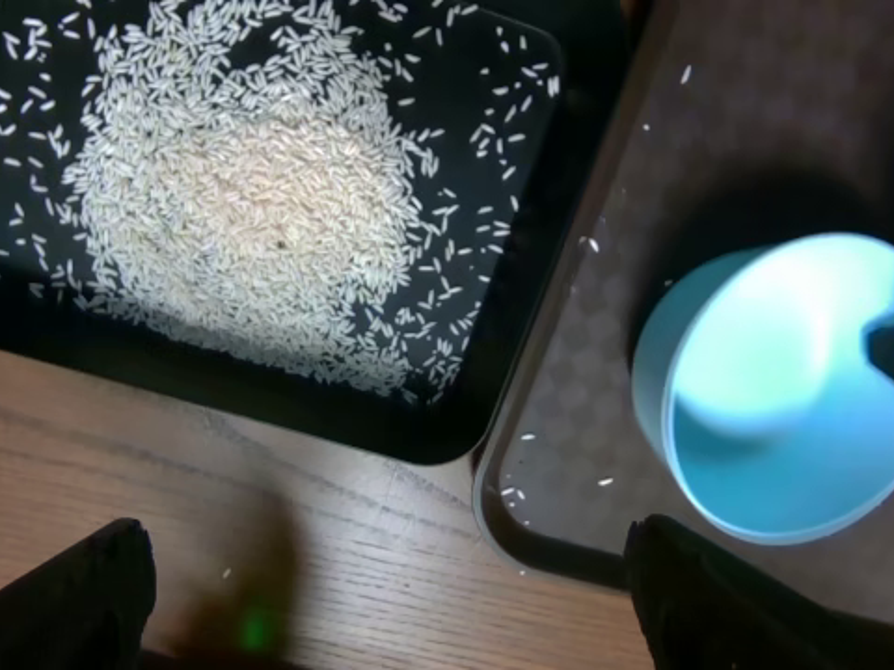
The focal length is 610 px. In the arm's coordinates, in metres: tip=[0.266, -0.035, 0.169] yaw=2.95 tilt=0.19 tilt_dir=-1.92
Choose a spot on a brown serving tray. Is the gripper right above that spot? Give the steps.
Brown serving tray: pixel (811, 136)
Going straight down, the gripper lands at: (371, 306)
Offset right in the picture ≈ 0.182 m
Offset up in the picture ≈ 0.074 m
Picture right, in the arm's axes = (cos(yaw), sin(yaw)) = (cos(2.95), sin(2.95)) = (-0.982, 0.190)
Picture up, in the arm's axes = (-sin(yaw), cos(yaw)) = (-0.190, -0.982)
Move = offset right × picture right + offset up × picture up = 0.182 × (-0.982, 0.190) + 0.074 × (-0.190, -0.982) = (-0.193, -0.038) m
New position = tip + move = (0.266, -0.035) + (-0.193, -0.038) = (0.073, -0.073) m
Length of the move = √((-0.193)² + (-0.038)²) = 0.197 m
Lined up (within 0.02 m)? 0.197 ≥ 0.02, so no
